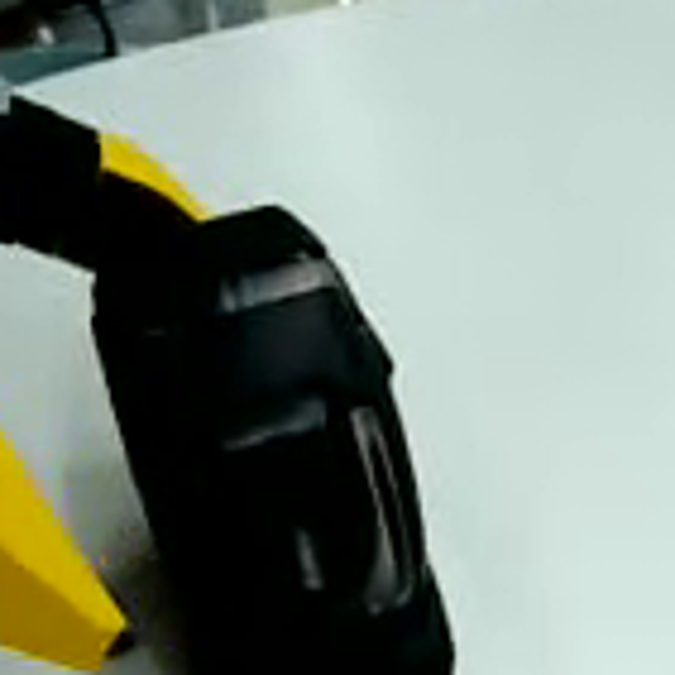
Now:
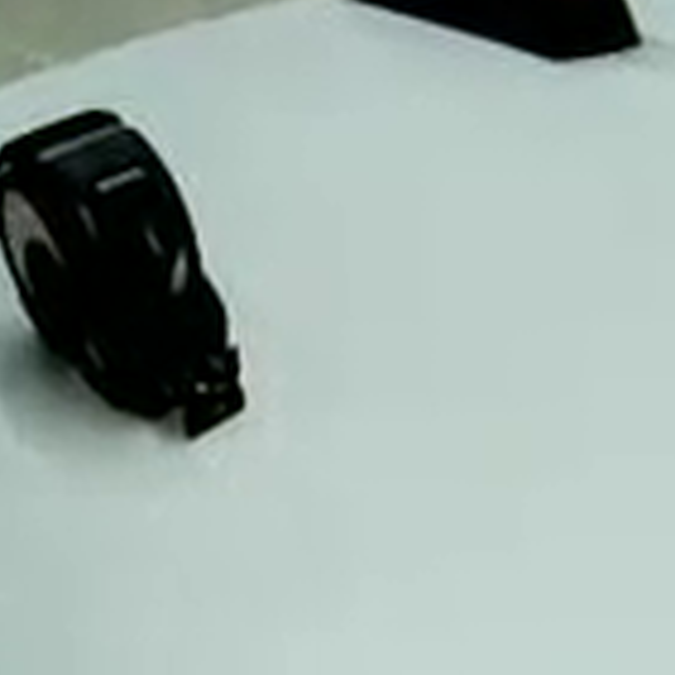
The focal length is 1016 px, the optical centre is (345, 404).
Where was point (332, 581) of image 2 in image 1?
out of view
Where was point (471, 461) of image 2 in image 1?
out of view
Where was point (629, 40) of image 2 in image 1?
out of view
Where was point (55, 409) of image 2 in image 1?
out of view
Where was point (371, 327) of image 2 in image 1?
out of view
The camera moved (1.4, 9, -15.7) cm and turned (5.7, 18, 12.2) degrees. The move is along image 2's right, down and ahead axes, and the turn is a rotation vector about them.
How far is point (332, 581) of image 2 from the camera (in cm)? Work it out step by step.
Same point in image 1: out of view, so can't triangulate
Depth ≈ 26.5 cm
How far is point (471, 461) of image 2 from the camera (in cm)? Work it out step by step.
Same point in image 1: out of view, so can't triangulate
Depth ≈ 29.8 cm
